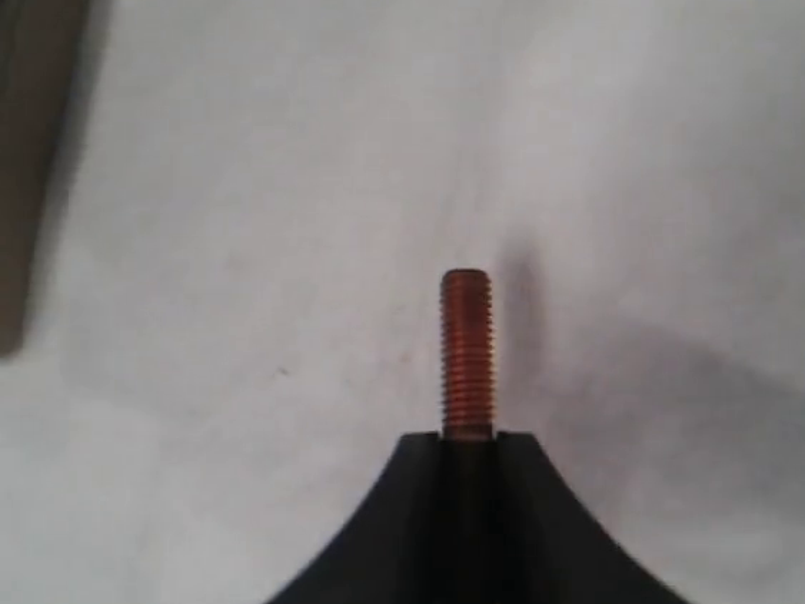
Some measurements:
> Estimate the actual length of the copper-red threaded metal bolt. [millimetres]
29
> Please report the distance between the lens and the copper-red threaded metal bolt. [millimetres]
117
